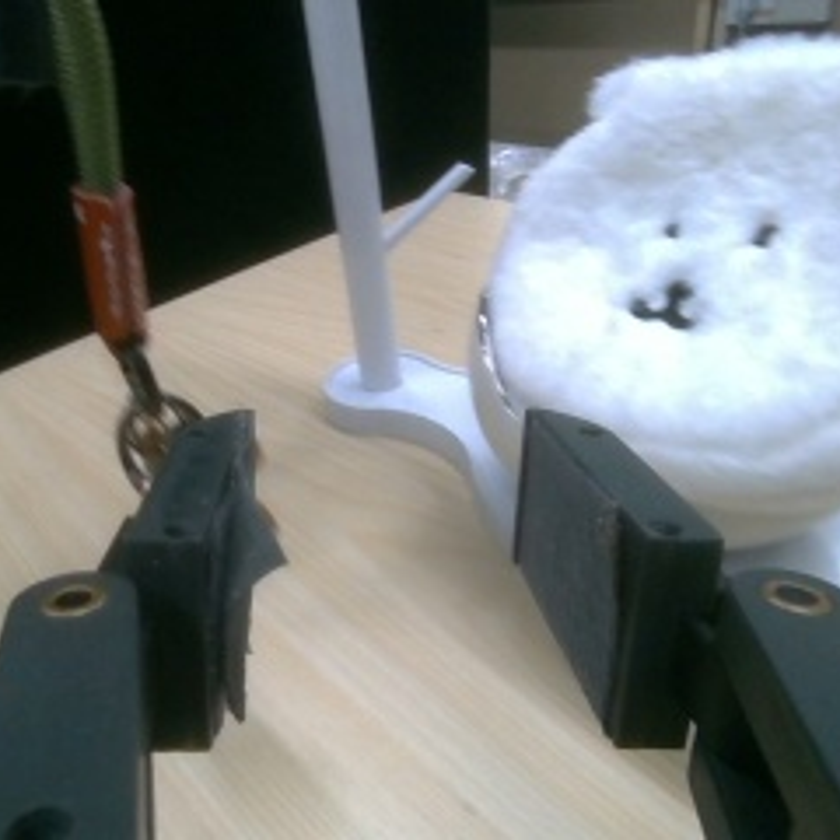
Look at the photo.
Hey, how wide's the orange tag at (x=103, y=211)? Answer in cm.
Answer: 1.3 cm
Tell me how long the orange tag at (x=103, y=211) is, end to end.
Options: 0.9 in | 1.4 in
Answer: 1.4 in
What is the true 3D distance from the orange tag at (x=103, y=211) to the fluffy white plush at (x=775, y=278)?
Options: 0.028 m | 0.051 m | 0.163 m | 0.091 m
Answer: 0.163 m
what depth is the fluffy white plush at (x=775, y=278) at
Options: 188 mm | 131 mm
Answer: 188 mm
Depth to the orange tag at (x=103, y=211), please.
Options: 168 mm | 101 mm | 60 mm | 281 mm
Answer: 168 mm
